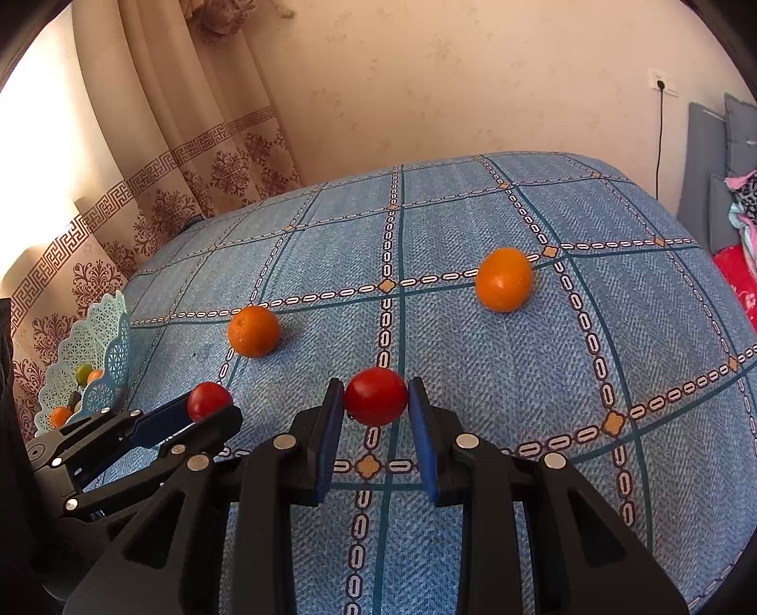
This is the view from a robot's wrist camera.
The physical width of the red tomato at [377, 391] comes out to 1.0 inches.
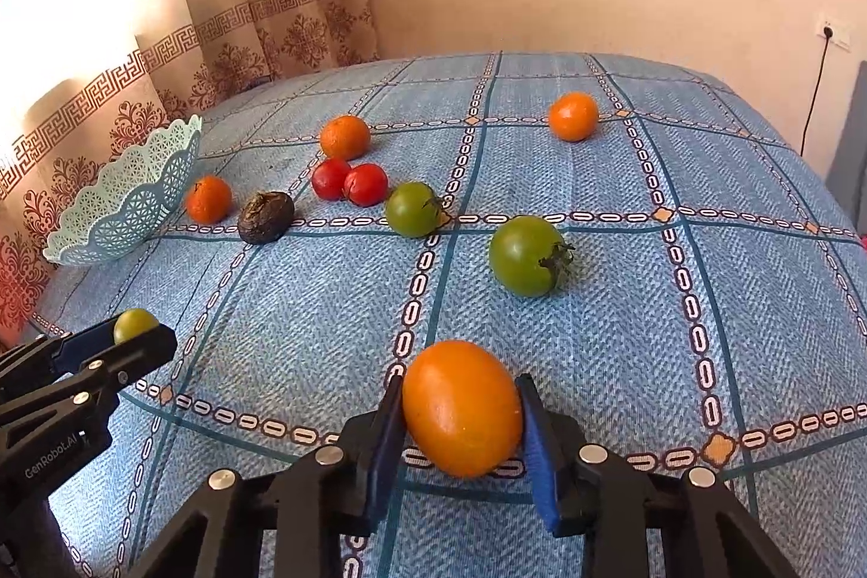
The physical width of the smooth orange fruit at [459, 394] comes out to 1.3 inches.
